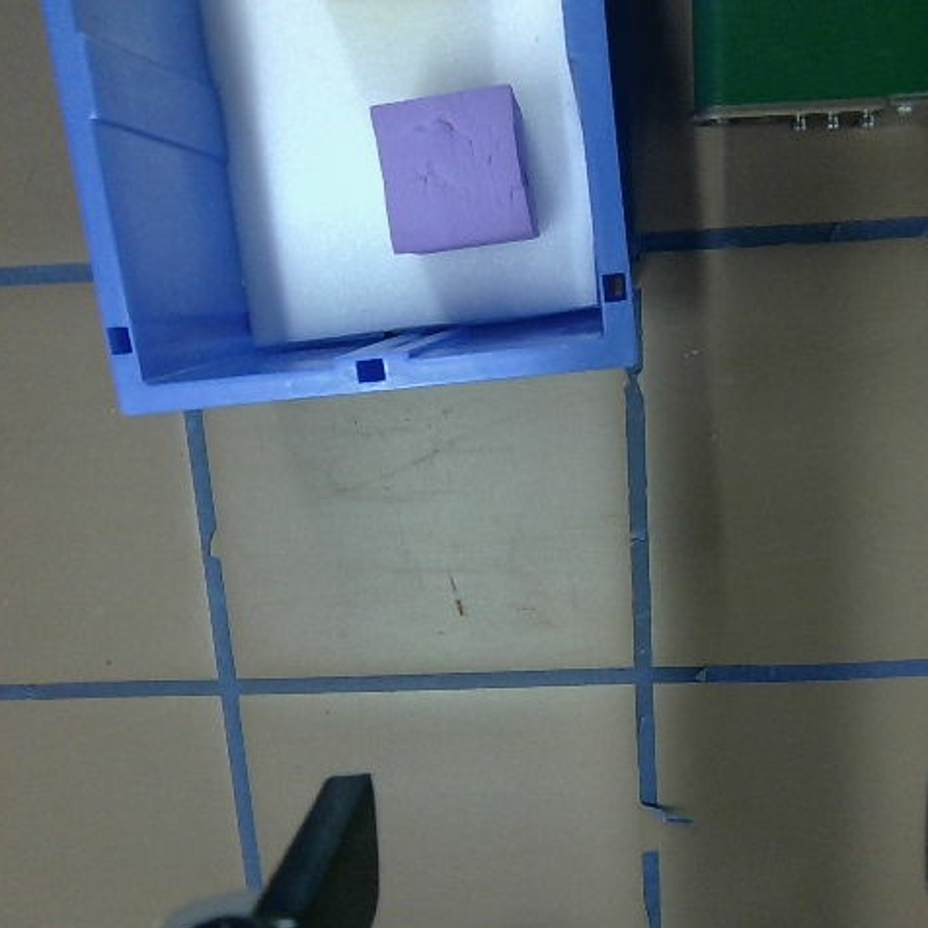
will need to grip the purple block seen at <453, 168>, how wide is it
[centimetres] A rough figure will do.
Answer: ~6 cm.
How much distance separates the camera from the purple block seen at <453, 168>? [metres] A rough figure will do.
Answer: ~0.37 m.
